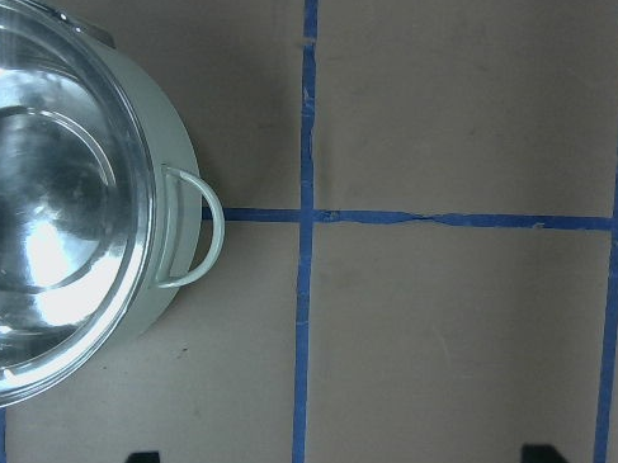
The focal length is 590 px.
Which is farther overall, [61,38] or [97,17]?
[97,17]

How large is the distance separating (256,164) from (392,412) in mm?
221

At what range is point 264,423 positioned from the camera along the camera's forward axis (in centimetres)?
46.5

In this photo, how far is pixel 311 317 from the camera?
1.509ft

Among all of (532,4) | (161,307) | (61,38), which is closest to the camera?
(61,38)

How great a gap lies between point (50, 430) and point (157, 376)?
101 millimetres

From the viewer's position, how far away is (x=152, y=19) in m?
0.452

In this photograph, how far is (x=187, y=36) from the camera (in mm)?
452

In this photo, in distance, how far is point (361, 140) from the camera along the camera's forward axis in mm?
453

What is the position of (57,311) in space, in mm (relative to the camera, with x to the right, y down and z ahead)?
(-179, 57, 414)

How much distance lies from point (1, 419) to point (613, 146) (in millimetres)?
525

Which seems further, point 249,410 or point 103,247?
point 249,410

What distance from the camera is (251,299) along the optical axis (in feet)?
1.512

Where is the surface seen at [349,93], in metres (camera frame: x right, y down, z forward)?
(0.031, -0.105, 0.451)

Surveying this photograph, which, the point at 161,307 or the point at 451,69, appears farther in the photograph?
the point at 451,69

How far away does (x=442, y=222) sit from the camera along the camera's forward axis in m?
0.454

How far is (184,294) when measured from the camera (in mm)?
462

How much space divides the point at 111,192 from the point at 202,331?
0.130m

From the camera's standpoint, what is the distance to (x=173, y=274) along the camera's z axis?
36.7 cm

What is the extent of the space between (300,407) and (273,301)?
0.287ft

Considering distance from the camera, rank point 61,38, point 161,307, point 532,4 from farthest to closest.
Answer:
point 532,4 → point 161,307 → point 61,38

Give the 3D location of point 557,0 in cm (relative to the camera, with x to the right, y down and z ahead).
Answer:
(18.3, -17.0, 44.4)

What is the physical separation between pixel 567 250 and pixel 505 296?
0.189ft
